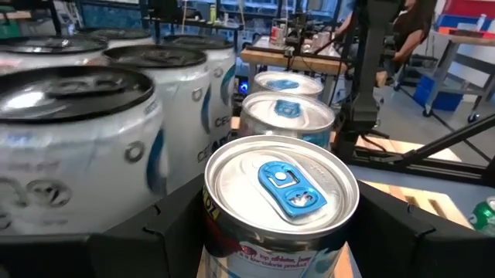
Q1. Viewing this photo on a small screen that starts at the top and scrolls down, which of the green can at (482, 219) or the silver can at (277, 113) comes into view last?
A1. the green can

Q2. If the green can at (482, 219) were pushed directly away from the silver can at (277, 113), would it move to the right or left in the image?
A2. right

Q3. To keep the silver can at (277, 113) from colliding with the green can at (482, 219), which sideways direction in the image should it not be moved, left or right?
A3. right

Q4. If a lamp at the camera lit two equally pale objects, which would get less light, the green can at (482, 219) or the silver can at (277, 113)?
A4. the green can

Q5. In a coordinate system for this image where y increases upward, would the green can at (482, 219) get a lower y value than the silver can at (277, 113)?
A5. yes

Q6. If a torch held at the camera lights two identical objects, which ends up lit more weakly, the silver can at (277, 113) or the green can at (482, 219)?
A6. the green can

